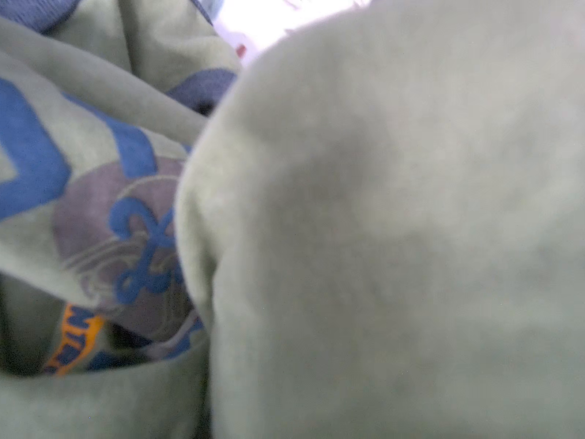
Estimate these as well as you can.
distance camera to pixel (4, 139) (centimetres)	5.4
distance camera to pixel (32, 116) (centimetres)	5.7
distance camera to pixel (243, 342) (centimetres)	7.3
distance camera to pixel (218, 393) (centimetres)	6.9
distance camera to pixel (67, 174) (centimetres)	6.1
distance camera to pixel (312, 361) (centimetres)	7.7
